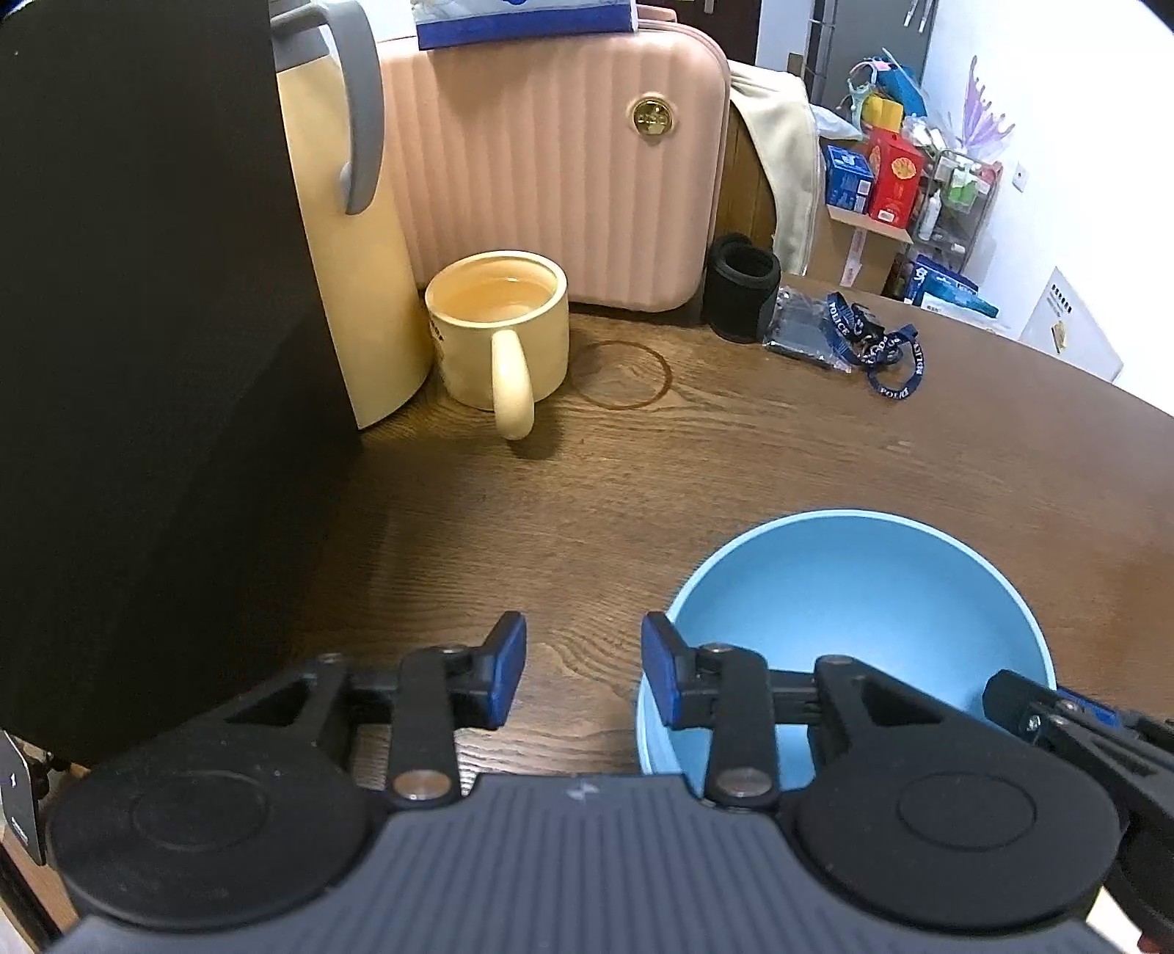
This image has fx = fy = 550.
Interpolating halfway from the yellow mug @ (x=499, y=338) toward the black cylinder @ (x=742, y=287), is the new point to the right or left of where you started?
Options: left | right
right
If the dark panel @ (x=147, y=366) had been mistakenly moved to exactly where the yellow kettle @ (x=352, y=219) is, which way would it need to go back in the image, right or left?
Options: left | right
left
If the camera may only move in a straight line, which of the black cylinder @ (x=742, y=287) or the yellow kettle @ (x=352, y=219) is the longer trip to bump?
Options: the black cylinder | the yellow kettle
the black cylinder
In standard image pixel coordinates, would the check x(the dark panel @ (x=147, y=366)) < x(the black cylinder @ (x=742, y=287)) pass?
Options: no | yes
yes
